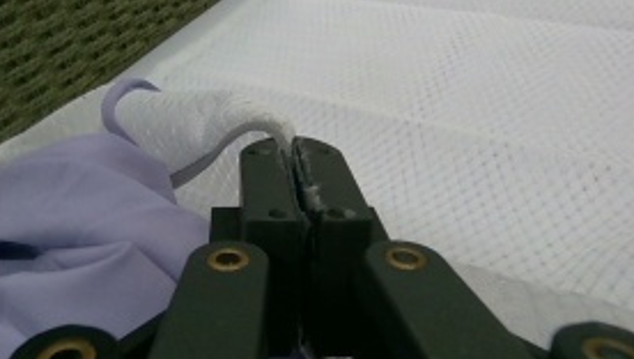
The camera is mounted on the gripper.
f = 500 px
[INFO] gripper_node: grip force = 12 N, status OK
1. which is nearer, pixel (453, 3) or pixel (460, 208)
pixel (460, 208)
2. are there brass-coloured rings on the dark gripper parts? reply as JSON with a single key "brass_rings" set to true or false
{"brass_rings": true}
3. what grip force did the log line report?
The log reported a grip force of 12 N.
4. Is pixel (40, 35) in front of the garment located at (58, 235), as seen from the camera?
no
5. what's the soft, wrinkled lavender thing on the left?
It's a piece of fabric, likely a garment.
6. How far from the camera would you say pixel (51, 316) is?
approximately 9.1 centimetres
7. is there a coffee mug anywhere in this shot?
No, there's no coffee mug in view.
